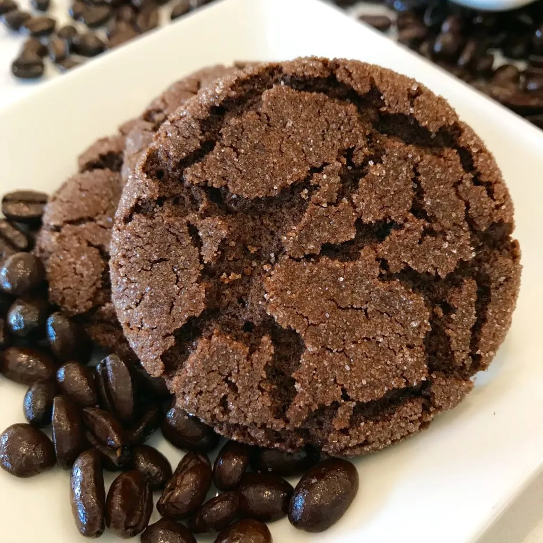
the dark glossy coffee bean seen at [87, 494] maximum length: 1.3 cm.
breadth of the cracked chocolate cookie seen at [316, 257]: 6.5 cm.
